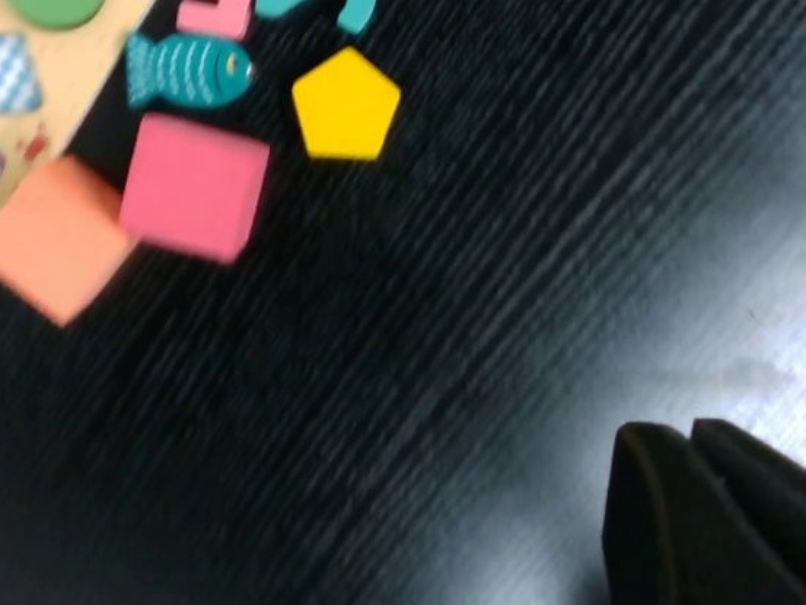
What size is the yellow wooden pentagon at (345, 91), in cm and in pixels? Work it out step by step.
Real size ≈ 3.4 cm
Opposite edges: (342, 158), (348, 47)
Size in pixels = sqrt((348 - 342)^2 + (158 - 47)^2) = 111 px
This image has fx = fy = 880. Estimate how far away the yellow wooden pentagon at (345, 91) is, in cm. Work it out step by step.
Distance = focal length * real size / size in pixels = 880 * 3.4 / 111 = 27.0 cm
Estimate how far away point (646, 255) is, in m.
0.279
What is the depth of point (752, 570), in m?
0.079
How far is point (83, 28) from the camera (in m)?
0.280
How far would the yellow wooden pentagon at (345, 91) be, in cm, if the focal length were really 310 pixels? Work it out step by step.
Distance = focal length * real size / size in pixels = 310 * 3.4 / 111 = 9.5 cm
